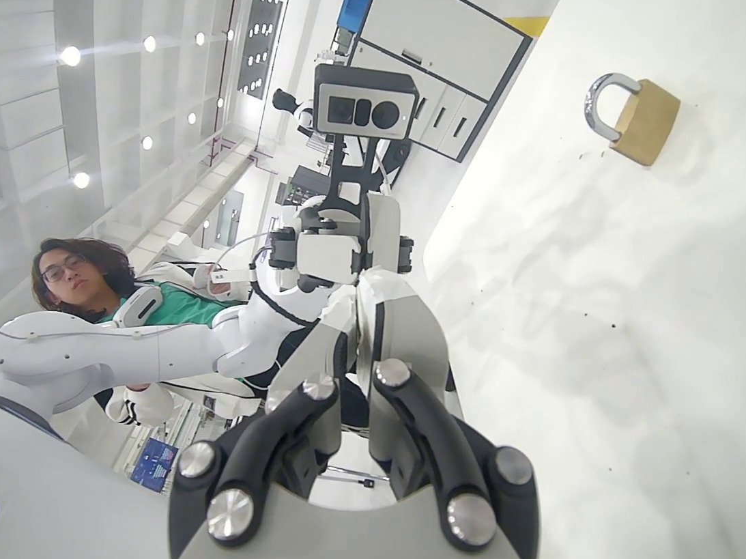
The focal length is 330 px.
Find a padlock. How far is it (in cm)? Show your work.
Position in the image: (646, 121)
Edges: (610, 147), (646, 79)
Size in the image = √((646 - 610)² + (147 - 79)²) = 77 px
Actual size ≈ 4.3 cm
Depth = focal length · actual size / size in the image = 330 · 4.3 / 77 = 18.4 cm
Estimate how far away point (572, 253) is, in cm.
25.0
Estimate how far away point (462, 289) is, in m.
0.389
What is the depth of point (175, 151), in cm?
543.8
